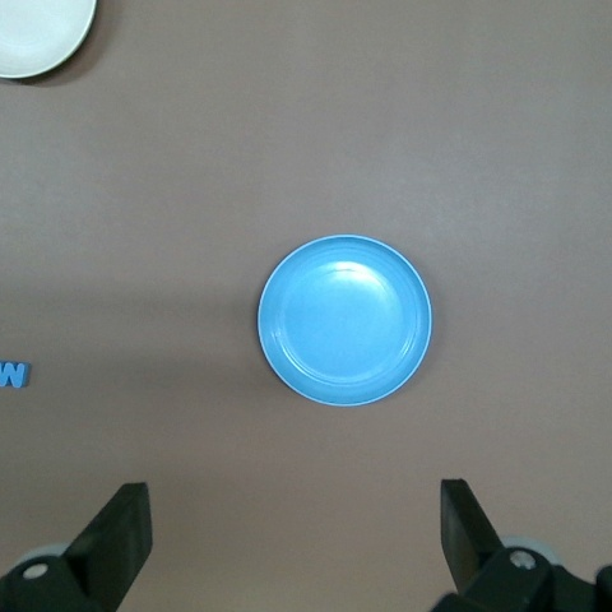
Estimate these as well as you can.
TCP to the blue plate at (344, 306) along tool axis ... 42 cm
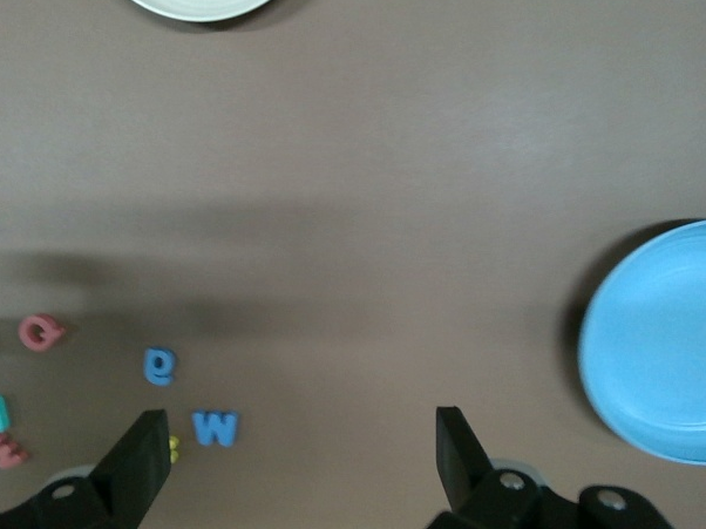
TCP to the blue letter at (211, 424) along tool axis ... 23 cm
